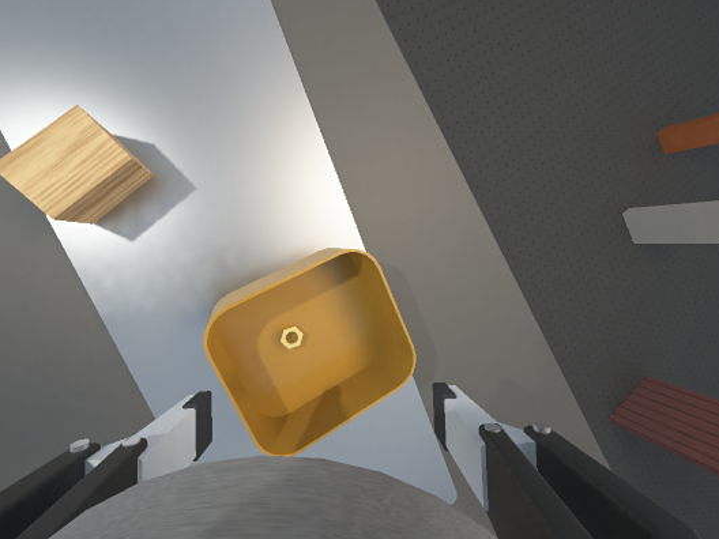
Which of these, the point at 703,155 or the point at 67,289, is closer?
the point at 67,289

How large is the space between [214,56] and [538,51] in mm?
1745

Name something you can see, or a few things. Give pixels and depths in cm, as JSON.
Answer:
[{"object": "nut", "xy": [293, 342], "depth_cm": 27.0}, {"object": "block", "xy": [74, 169], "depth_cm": 17.5}, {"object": "bin", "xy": [328, 357], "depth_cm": 28.8}]

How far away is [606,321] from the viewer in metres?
1.765

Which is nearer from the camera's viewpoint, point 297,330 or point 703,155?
point 297,330

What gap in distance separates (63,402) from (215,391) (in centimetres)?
10.0

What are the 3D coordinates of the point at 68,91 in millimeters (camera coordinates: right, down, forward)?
(-196, -119, 211)

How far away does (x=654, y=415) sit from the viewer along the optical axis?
1.715 m

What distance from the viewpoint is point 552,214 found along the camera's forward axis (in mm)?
1584

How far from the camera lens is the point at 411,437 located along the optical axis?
32.7 cm

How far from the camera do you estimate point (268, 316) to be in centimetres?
26.7

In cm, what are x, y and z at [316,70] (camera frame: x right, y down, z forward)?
(-3.7, -16.6, 27.0)

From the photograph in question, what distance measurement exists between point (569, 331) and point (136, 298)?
1.890 metres

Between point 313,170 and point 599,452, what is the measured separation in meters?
0.475

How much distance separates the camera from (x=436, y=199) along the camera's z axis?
1.046 feet

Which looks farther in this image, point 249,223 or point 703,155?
point 703,155

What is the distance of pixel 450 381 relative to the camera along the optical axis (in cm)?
34.1

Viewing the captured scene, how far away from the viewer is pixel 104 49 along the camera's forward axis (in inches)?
8.50
